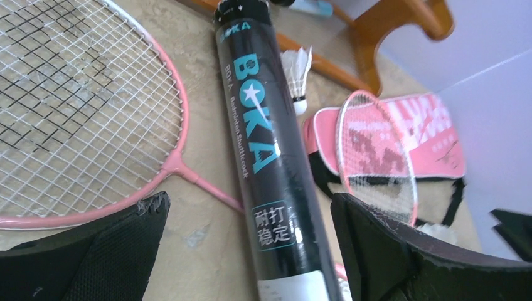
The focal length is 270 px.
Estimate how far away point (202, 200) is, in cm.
24.2
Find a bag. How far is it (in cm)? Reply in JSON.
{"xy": [418, 111], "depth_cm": 59.1}
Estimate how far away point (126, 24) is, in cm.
24.8
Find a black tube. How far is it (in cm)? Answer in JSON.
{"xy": [292, 261], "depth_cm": 20.0}
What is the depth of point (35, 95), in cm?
18.6
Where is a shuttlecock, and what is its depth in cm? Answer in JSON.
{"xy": [296, 59], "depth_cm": 32.9}
